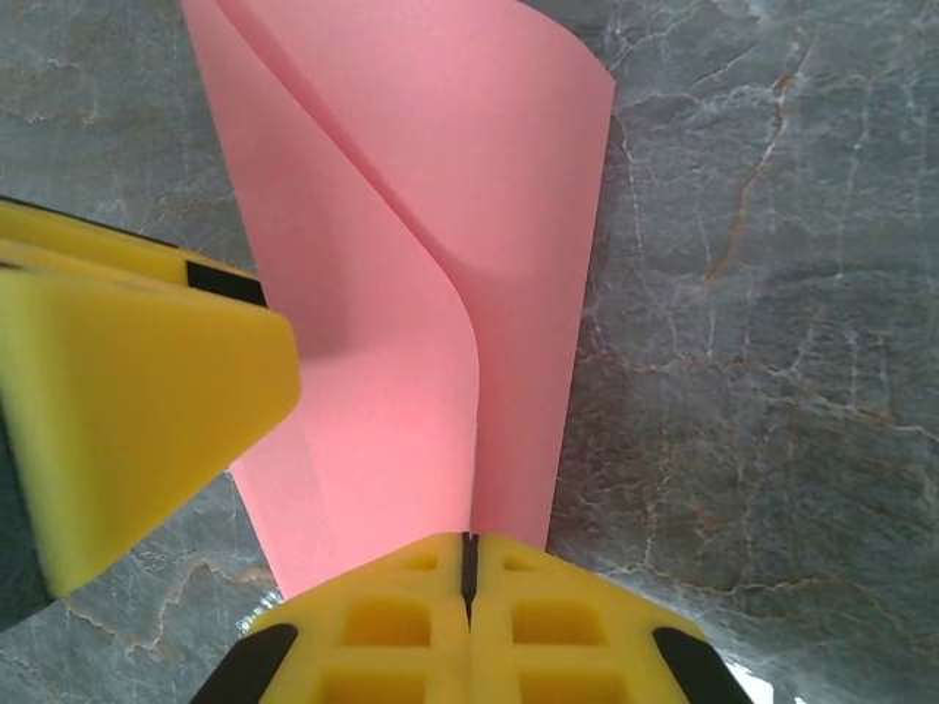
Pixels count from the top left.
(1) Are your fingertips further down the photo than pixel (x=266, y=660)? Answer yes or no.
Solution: No
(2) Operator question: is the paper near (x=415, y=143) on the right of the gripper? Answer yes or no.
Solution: No
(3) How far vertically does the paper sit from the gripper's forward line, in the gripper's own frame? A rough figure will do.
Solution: 2 inches up
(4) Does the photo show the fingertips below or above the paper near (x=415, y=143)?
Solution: Below
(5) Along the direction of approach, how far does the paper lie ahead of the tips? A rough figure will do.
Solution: About 3 inches
